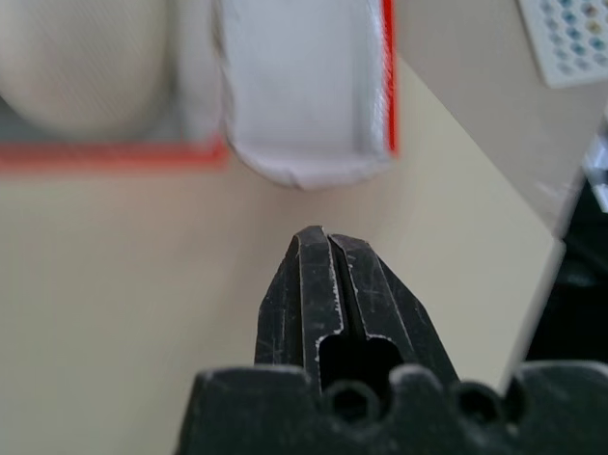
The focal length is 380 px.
1. What's the z-distance of the spot at (542, 370) from the camera?
(a) 2 inches (b) 1 inch
(a)
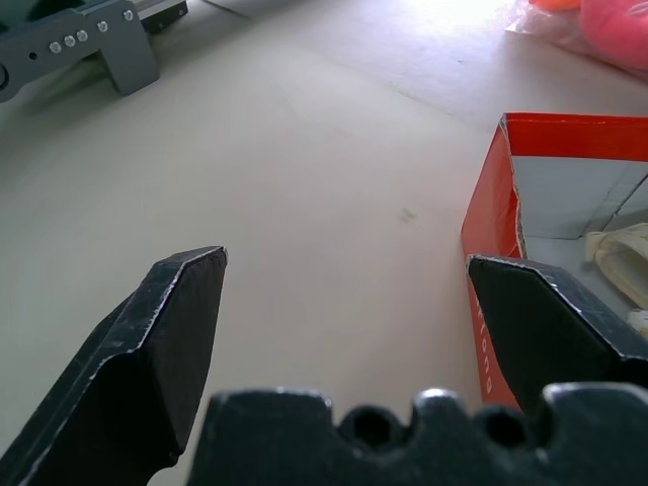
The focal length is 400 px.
2. What's the z-distance of the spot at (598, 219) from the camera?
(a) 9 inches (b) 17 inches (c) 5 inches (d) 32 inches
(a)
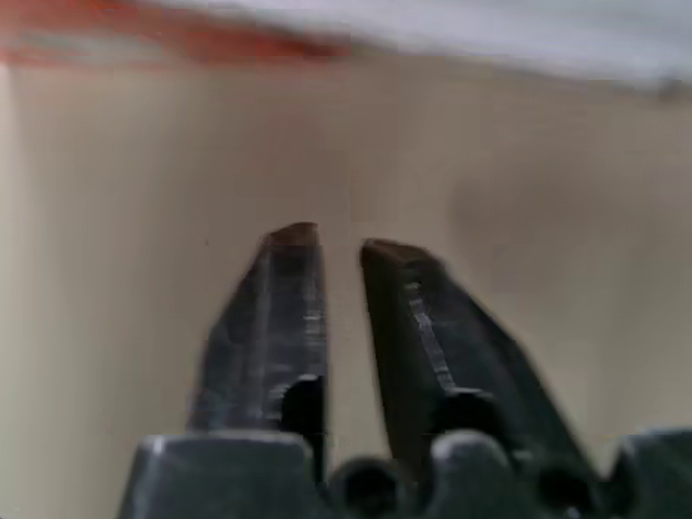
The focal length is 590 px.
3. What's the z-distance of the spot at (500, 357) from the camera? A rough figure will do.
3 inches
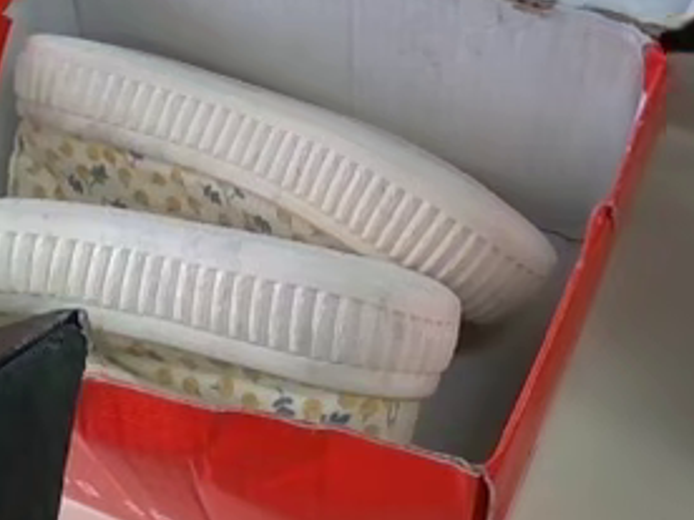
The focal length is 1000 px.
4. What's the z-distance of the spot at (333, 94) from the camera?
(a) 18 inches (b) 11 inches (c) 5 inches (d) 7 inches
(b)
